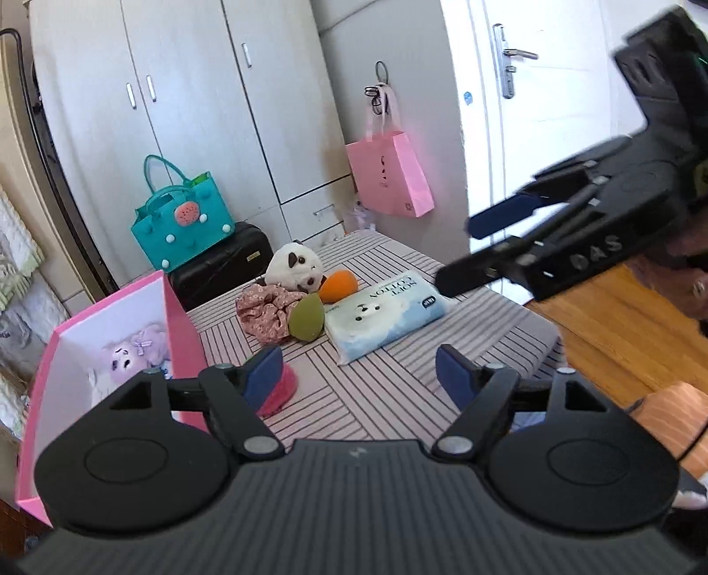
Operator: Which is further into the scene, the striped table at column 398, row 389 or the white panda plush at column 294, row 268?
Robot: The white panda plush
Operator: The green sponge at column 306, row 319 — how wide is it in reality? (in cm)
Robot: 4 centimeters
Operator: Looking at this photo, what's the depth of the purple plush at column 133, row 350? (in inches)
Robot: 13 inches
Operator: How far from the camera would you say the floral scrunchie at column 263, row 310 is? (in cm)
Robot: 41 centimeters
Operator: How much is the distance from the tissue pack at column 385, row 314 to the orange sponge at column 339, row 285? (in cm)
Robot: 8 centimeters
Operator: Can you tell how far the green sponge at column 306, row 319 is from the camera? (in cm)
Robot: 38 centimeters
